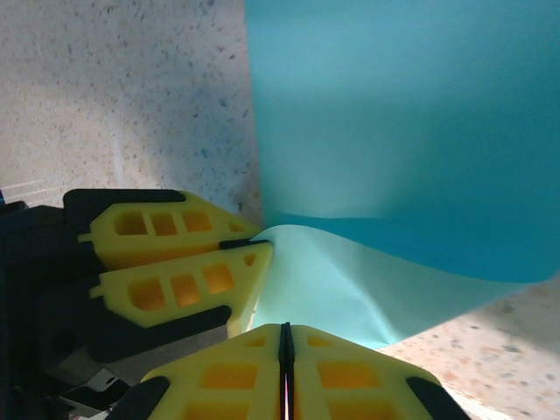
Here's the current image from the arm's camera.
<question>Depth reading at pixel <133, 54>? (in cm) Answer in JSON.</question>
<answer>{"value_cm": 17}</answer>
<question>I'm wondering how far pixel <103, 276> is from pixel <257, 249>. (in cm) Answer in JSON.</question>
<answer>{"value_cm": 5}</answer>
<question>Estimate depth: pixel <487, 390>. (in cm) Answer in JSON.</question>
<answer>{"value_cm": 10}</answer>
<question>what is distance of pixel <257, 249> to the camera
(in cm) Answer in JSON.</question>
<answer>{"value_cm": 13}</answer>
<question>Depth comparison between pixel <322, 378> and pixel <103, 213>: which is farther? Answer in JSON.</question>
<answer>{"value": "pixel <103, 213>"}</answer>
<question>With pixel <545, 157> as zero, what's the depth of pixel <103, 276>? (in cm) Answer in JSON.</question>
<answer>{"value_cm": 2}</answer>
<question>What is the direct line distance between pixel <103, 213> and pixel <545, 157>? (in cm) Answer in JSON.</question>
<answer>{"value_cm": 12}</answer>
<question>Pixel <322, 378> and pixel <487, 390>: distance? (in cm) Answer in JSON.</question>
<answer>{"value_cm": 6}</answer>
